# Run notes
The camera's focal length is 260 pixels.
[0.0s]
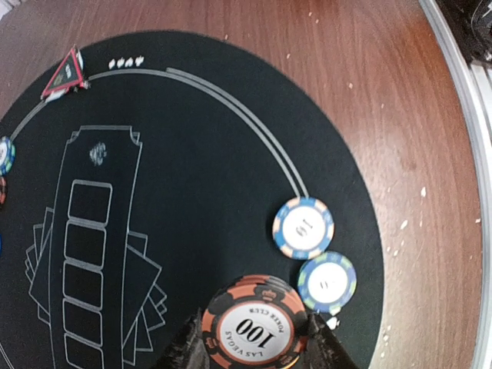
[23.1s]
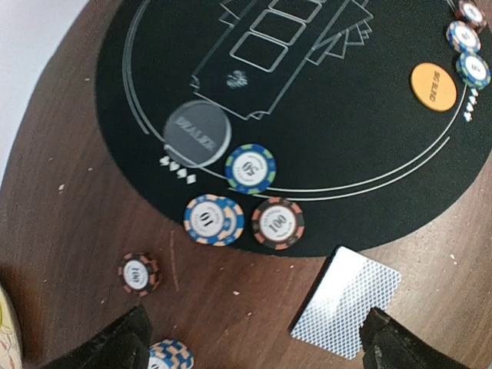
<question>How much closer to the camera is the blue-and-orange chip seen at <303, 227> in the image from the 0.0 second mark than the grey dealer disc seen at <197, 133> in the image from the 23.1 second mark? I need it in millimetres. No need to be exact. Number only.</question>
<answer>49</answer>
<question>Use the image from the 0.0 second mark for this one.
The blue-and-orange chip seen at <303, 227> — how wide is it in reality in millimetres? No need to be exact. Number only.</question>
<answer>41</answer>
